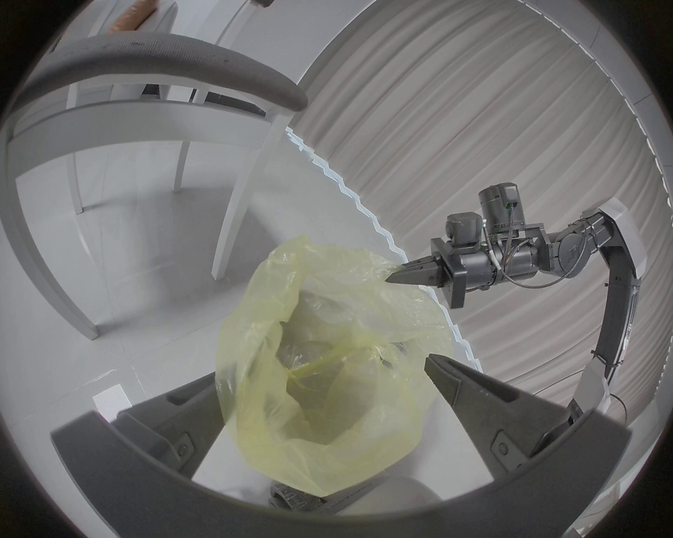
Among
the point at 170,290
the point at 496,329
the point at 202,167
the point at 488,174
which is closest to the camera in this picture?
the point at 170,290

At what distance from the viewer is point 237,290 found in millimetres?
445

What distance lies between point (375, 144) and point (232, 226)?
1.376 m

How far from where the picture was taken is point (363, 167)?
1.310 metres

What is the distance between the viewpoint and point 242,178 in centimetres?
25.0

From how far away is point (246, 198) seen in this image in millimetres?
277

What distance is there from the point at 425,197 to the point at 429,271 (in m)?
1.213

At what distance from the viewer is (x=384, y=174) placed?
1267 millimetres

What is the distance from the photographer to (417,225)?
1.239 metres

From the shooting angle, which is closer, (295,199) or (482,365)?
(295,199)

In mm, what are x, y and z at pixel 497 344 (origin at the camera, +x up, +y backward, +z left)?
(-615, -1114, -1318)

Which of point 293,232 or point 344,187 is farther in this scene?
point 344,187

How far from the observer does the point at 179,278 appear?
0.355 m

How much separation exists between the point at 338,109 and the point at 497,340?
2.353 meters

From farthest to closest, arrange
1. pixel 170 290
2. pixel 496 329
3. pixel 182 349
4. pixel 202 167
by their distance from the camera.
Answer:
pixel 496 329 → pixel 202 167 → pixel 170 290 → pixel 182 349

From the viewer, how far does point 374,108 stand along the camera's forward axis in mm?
1125

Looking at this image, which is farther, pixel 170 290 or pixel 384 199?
pixel 384 199

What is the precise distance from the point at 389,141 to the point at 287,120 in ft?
4.270

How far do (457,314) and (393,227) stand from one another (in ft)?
2.817

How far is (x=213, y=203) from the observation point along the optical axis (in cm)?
54.1

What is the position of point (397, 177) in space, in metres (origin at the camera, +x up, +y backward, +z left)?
(0.685, -1.222, -0.447)

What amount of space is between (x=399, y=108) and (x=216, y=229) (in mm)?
1515

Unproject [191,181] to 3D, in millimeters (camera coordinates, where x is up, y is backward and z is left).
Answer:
(328, -520, 541)
